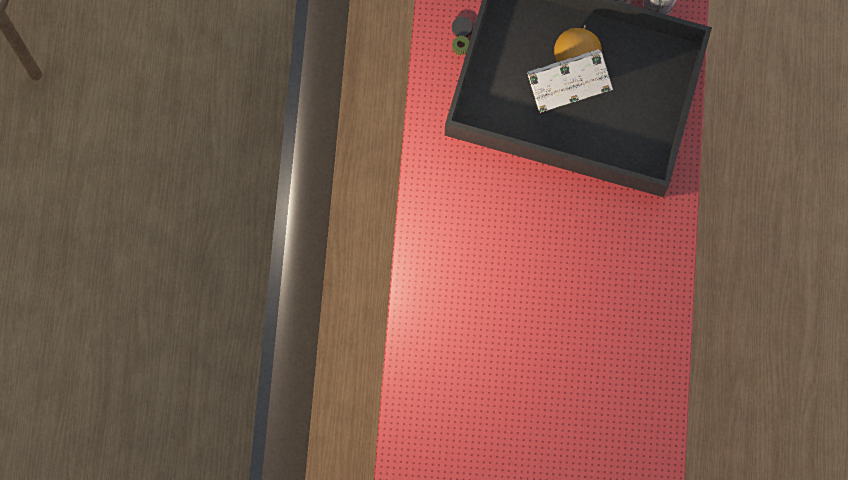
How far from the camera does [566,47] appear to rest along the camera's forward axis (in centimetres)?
341.7

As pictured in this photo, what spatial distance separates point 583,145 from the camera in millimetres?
3457

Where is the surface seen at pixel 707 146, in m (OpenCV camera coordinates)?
(0.625, -0.206, 4.323)

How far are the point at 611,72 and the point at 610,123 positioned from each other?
0.09m

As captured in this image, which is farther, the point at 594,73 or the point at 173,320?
the point at 173,320

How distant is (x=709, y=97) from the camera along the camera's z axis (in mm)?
4347

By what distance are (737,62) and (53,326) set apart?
1.61m

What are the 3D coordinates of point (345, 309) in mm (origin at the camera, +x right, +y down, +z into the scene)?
(-170, 150, 4237)

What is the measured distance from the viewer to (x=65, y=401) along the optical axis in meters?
4.19

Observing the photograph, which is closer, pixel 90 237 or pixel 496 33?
pixel 496 33

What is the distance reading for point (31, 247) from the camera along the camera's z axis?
13.982ft

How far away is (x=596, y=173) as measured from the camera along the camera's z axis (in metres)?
3.42

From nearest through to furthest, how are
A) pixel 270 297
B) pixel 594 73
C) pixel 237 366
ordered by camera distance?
pixel 270 297 → pixel 594 73 → pixel 237 366

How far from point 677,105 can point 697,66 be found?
91 millimetres

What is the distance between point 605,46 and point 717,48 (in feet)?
3.08

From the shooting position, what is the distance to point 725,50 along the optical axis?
4372 millimetres

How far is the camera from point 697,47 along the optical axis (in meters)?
3.50
